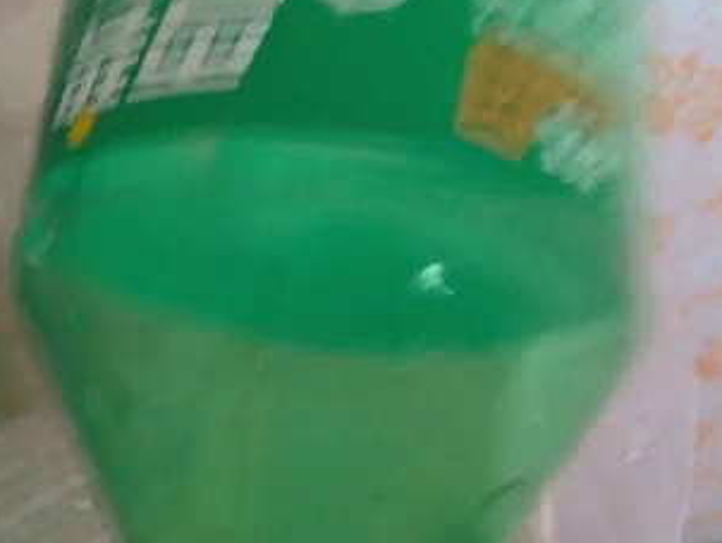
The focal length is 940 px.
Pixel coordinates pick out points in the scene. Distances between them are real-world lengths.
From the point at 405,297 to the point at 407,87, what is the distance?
17mm

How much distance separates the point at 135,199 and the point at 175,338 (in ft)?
0.04

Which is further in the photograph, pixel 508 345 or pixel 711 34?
pixel 711 34

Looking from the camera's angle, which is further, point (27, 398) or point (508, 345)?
point (27, 398)

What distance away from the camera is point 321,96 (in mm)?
78

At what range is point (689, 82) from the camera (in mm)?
402

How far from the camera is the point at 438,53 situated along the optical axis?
80 mm

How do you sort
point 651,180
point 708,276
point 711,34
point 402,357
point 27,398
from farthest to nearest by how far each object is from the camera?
1. point 708,276
2. point 651,180
3. point 711,34
4. point 27,398
5. point 402,357

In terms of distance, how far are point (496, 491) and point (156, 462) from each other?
0.096 feet

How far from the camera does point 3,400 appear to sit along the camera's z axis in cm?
28.4

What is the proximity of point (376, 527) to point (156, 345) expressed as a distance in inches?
0.94

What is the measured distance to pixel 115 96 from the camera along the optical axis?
84 millimetres

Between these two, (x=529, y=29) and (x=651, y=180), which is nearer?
(x=529, y=29)

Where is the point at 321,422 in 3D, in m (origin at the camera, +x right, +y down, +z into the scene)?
(-0.003, 0.012, 0.077)

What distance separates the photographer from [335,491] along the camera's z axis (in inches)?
3.03

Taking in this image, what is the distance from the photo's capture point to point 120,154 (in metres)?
0.08

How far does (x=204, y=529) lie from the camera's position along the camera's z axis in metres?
0.08

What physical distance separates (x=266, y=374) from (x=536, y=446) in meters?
0.03

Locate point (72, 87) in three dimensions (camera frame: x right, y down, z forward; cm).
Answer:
(-2.7, -1.7, 8.9)

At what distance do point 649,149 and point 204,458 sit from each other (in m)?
0.39

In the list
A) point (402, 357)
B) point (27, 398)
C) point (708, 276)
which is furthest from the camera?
point (708, 276)

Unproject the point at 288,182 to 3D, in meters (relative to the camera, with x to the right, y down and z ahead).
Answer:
(-0.006, -0.007, 0.076)

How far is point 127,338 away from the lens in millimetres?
80
